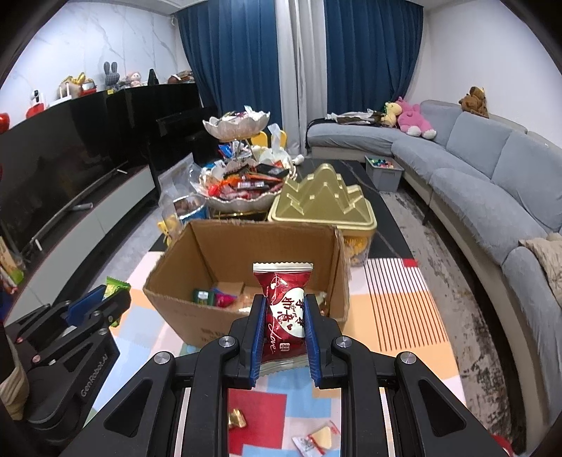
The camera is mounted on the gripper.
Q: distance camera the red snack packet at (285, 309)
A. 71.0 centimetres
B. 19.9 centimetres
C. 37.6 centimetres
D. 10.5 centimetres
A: D.
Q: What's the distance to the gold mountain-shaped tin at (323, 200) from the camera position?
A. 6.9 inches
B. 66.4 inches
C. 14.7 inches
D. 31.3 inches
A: C.
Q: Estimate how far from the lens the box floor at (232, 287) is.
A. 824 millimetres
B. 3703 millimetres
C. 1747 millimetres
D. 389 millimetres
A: D.
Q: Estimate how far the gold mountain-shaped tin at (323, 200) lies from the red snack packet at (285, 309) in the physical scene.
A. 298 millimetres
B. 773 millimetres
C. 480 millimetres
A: A.
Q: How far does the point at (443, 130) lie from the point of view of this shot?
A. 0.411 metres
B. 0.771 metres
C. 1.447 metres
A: C.
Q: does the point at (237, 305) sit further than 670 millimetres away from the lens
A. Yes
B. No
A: B.
